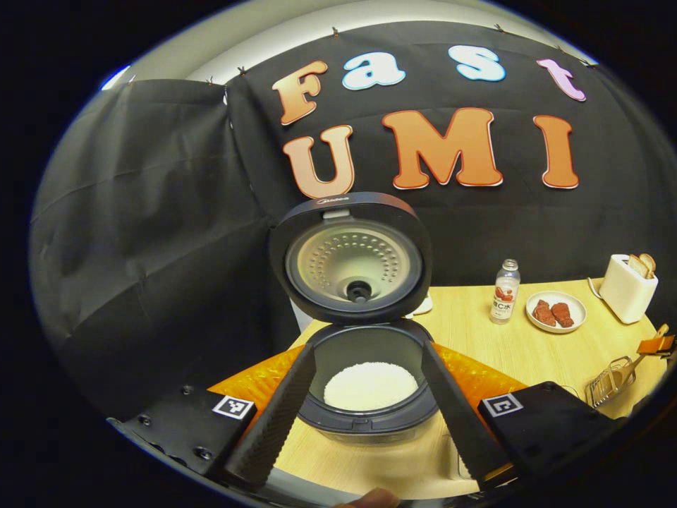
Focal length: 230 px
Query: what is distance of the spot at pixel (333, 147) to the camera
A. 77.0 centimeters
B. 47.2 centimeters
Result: A. 77.0 centimeters
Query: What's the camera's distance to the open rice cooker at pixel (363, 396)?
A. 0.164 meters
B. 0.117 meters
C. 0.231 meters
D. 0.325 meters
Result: D. 0.325 meters
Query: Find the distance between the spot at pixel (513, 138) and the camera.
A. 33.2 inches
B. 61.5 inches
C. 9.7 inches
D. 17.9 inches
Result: D. 17.9 inches
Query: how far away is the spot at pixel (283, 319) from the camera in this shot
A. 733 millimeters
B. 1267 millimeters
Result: B. 1267 millimeters
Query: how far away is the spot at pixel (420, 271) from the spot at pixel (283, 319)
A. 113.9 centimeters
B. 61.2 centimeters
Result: A. 113.9 centimeters
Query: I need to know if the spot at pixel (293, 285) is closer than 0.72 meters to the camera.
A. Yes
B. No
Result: A. Yes
